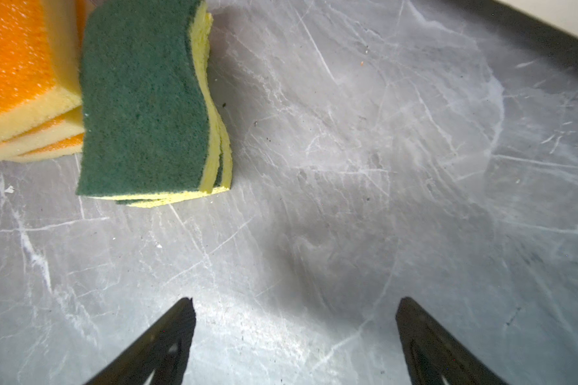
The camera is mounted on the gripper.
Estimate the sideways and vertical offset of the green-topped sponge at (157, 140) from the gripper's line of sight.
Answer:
Left: 7.0 cm, up: 5.6 cm
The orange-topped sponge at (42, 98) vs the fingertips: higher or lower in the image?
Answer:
Higher
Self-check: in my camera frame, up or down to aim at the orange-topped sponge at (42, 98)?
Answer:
Up
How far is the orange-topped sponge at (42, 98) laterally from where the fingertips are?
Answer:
Left: 13.1 cm
